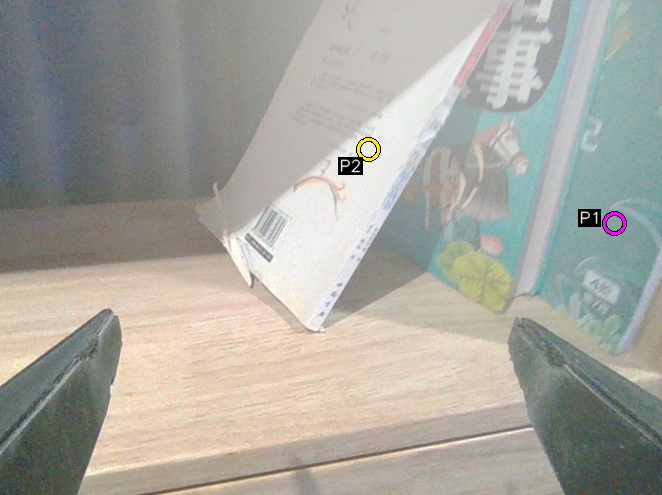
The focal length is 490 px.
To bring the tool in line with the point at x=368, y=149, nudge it right.
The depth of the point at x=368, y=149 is 0.259 m.
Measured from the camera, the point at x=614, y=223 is 0.236 m away.
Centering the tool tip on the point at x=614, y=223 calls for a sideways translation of 0.159 m to the right.
